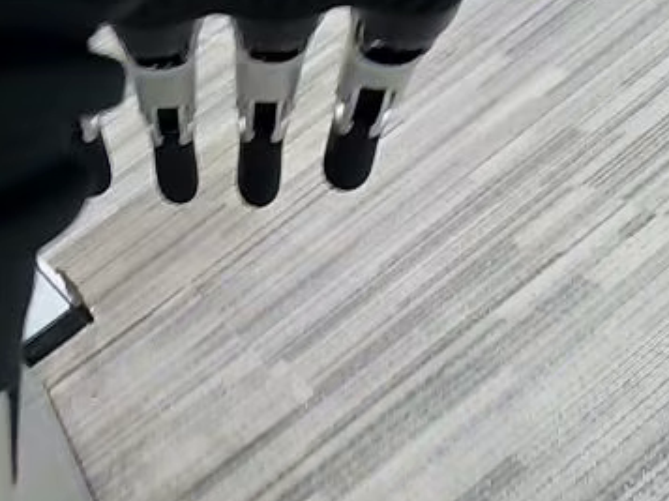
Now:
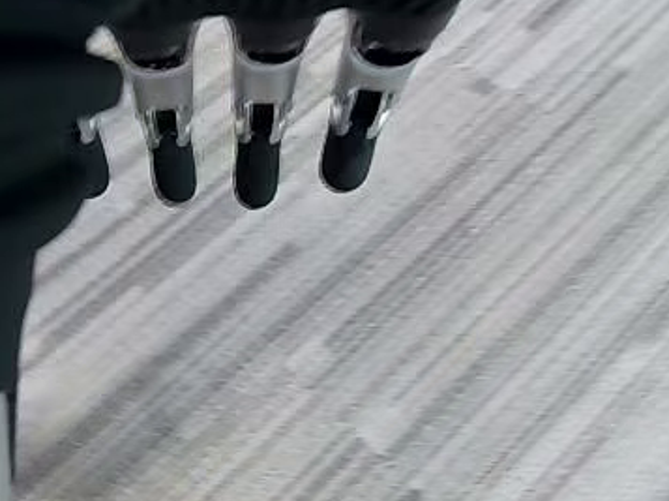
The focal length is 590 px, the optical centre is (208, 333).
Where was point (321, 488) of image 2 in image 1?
out of view
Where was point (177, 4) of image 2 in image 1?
on the gripper
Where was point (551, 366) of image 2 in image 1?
out of view
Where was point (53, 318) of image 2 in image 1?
out of view
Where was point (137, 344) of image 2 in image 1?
out of view
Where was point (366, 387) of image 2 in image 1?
out of view
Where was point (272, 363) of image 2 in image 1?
out of view
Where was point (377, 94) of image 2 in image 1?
on the gripper
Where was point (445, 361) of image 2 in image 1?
out of view
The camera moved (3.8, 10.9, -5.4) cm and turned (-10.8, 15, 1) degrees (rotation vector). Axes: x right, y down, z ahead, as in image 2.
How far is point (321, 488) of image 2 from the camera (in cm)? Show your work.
Same point in image 1: out of view, so can't triangulate
Depth ≈ 56.3 cm
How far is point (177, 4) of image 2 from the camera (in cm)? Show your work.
Same point in image 1: it moves with the camera, so can't triangulate
Depth ≈ 6.5 cm
